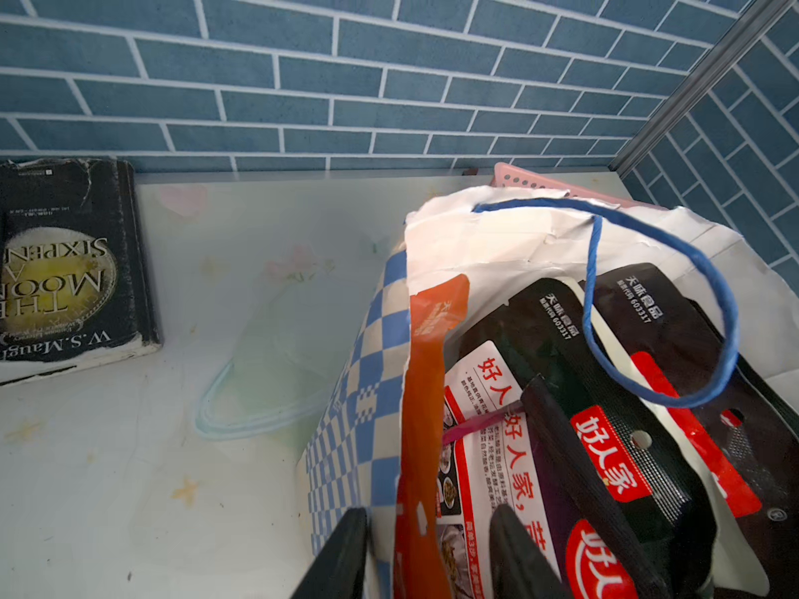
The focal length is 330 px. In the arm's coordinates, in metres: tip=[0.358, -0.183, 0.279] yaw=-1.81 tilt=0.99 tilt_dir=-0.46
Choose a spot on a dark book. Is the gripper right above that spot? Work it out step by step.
Dark book: pixel (63, 260)
Where the gripper would land: (339, 509)
Gap right in the picture: about -0.280 m
Gap up in the picture: about 0.196 m
Picture right, in the arm's axes = (cos(yaw), sin(yaw)) = (cos(-1.81), sin(-1.81)) = (-0.237, -0.972)
Picture up, in the arm's axes = (-sin(yaw), cos(yaw)) = (0.972, -0.237)
Move = gap right * picture right + gap up * picture up = -0.280 * (-0.237, -0.972) + 0.196 * (0.972, -0.237) = (0.257, 0.226) m
Goal = tip + move = (0.358, -0.183) + (0.257, 0.226) = (0.615, 0.043) m
Distance to move = sqrt(0.257^2 + 0.226^2) = 0.342 m
Lined up (within 0.02 m)? 0.342 >= 0.02, so no
